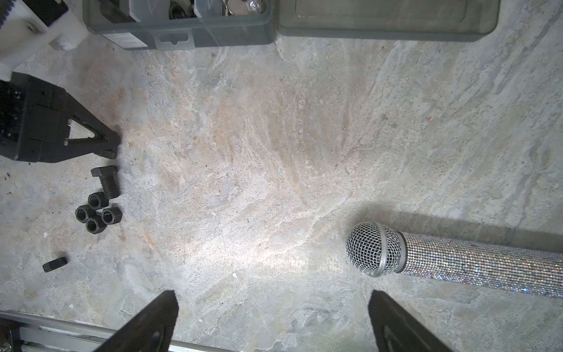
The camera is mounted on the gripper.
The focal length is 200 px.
Q1. To shift a zoomed-in viewing window from the single nut seen at x=55, y=264 over to the glittery microphone, would the window move right or left?
A1. Right

Q2. Suppose the single nut seen at x=55, y=264 slid a tiny bit right within the picture. Would its on-screen distance from the glittery microphone grow?
A2. No

